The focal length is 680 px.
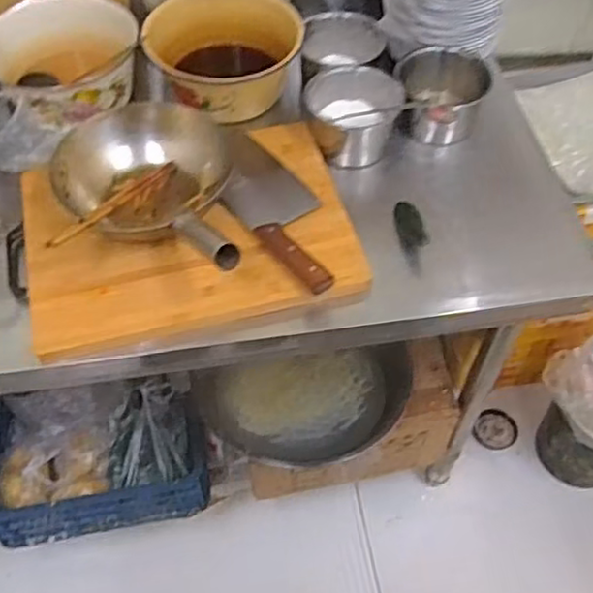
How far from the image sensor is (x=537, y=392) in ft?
4.880

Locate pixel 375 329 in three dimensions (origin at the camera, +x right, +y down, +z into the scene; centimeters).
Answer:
(10.4, 4.4, 89.4)

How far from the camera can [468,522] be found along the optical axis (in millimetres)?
1448

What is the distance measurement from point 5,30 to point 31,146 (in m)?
0.221

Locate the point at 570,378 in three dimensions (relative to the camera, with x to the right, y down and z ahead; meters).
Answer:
(0.519, 0.155, 1.285)

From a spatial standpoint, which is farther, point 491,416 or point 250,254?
point 491,416

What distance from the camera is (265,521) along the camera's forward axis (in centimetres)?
137.7

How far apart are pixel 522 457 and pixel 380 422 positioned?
591 millimetres

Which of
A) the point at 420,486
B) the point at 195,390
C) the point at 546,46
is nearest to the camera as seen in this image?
the point at 195,390

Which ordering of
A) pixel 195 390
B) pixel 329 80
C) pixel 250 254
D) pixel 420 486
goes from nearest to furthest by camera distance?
1. pixel 250 254
2. pixel 329 80
3. pixel 195 390
4. pixel 420 486

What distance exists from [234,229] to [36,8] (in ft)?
1.432

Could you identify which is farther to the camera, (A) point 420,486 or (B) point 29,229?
(A) point 420,486

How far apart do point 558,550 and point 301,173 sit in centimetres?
95.7

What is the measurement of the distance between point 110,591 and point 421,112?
1022 mm

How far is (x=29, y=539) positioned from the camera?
1.180 metres

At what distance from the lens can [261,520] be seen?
1.378m

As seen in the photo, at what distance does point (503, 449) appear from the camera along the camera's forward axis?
151.1cm

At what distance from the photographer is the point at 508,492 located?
1445 millimetres

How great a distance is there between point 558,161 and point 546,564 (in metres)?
0.804

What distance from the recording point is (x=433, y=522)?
147.6 centimetres

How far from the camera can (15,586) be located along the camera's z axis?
127.8cm

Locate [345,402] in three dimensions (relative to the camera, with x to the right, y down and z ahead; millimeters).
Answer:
(82, 177, 1131)

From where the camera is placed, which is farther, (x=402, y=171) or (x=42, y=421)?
(x=42, y=421)
